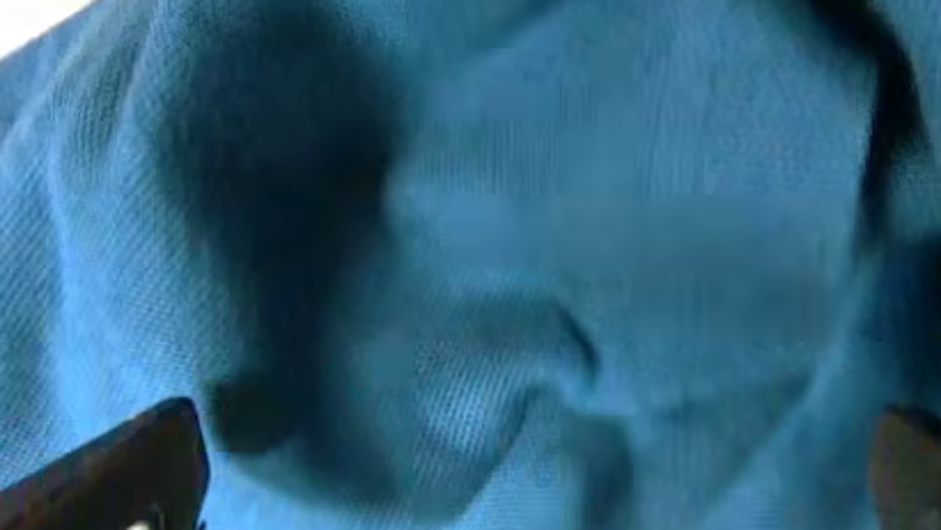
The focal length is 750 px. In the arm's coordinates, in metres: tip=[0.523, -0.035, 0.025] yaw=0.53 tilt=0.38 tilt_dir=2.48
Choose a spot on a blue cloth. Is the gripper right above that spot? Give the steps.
Blue cloth: at (669, 111)
Going straight down, the gripper lands at: (567, 392)
Gap right in the picture: about 0.014 m
Gap up in the picture: about 0.042 m
Picture right, in the arm's axes = (cos(yaw), sin(yaw)) = (cos(0.53), sin(0.53)) = (0.863, 0.506)
Picture up, in the arm's axes = (-sin(yaw), cos(yaw)) = (-0.506, 0.863)
Move = gap right * picture right + gap up * picture up = 0.014 * (0.863, 0.506) + 0.042 * (-0.506, 0.863) = (-0.009, 0.043) m
New position = tip + move = (0.523, -0.035) + (-0.009, 0.043) = (0.514, 0.008) m
Length of the move = sqrt((-0.009)^2 + 0.043^2) = 0.044 m
Lined up (within 0.02 m)? 0.044 >= 0.02, so no
